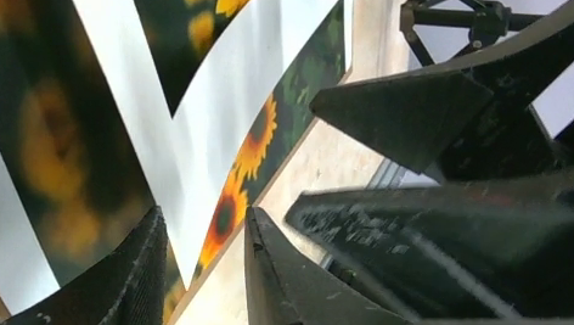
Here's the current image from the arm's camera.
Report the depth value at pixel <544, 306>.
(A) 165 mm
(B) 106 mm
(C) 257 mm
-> (A) 165 mm
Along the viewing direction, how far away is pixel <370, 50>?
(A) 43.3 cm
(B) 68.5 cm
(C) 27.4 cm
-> (A) 43.3 cm
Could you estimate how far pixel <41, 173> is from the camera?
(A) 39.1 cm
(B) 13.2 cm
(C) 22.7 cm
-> (B) 13.2 cm
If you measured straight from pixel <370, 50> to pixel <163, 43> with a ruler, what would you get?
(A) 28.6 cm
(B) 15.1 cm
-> (A) 28.6 cm
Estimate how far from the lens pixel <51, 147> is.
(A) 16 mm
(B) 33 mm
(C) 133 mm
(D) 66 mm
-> (C) 133 mm
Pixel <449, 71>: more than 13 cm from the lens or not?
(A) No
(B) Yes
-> (B) Yes
